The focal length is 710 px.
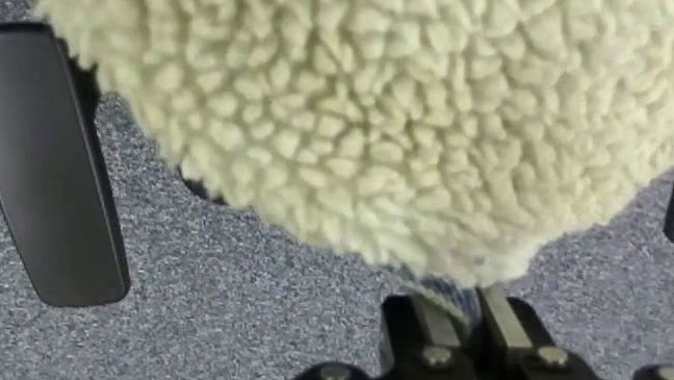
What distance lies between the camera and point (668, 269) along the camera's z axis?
1.616 meters

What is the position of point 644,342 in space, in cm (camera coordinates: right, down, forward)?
(75.1, 37.3, 174.6)

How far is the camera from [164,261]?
1505 millimetres

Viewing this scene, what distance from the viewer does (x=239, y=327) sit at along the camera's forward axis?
162.8 cm

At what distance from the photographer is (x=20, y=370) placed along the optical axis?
1.660 metres

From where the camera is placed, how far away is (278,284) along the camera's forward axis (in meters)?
1.561

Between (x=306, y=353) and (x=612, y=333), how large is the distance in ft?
2.421

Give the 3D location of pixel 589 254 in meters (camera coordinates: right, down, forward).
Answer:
(0.553, 0.143, 1.576)

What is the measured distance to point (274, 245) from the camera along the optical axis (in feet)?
4.923

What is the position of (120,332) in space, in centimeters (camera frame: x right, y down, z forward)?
(-50.1, 33.0, 161.1)

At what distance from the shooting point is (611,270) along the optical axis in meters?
1.604

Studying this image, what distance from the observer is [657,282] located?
163.5 centimetres

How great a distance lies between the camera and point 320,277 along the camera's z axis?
1.558 m
